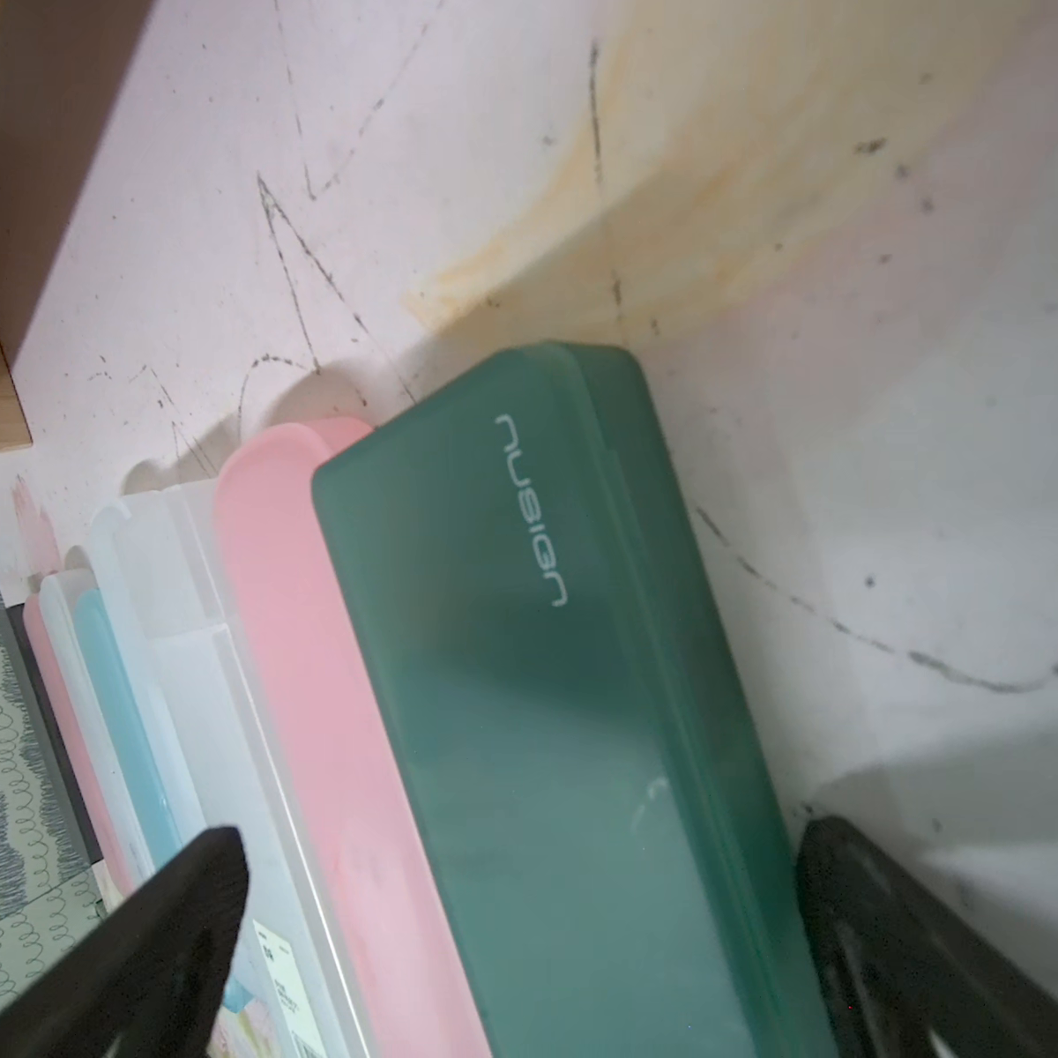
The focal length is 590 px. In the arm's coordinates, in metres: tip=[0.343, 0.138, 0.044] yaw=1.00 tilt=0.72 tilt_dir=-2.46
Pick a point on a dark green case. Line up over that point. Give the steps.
Dark green case: pixel (546, 688)
Where the gripper would land: (533, 839)
Offset right in the picture ≈ 0.002 m
Offset up in the picture ≈ 0.027 m
Picture right, in the arm's axes = (cos(yaw), sin(yaw)) = (cos(1.00), sin(1.00)) = (0.540, 0.841)
Picture up, in the arm's axes = (-sin(yaw), cos(yaw)) = (-0.841, 0.540)
Move = offset right × picture right + offset up × picture up = 0.002 × (0.540, 0.841) + 0.027 × (-0.841, 0.540) = (-0.022, 0.016) m
New position = tip + move = (0.343, 0.138) + (-0.022, 0.016) = (0.321, 0.154) m
Distance to move = √((-0.022)² + 0.016²) = 0.027 m
Already lined up (within 0.02 m)? 0.027 ≥ 0.02, so no
